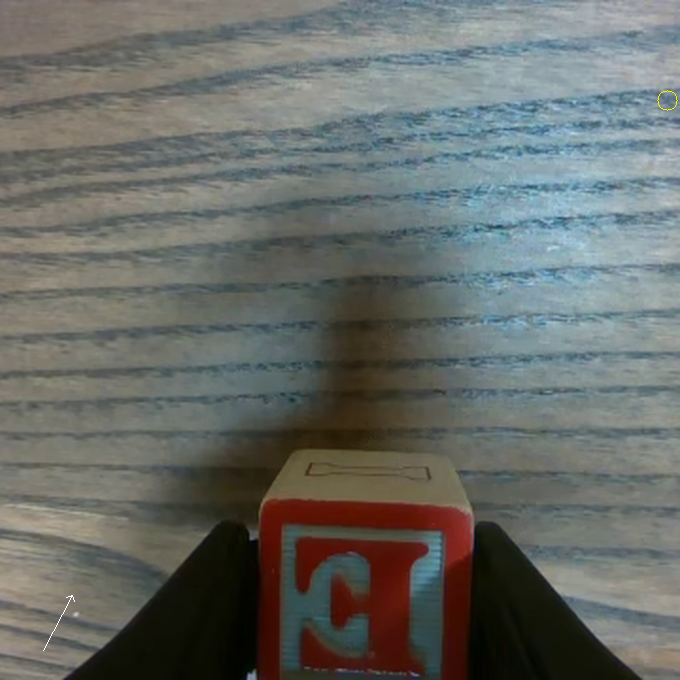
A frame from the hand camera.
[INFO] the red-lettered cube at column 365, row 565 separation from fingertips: 2 centimeters
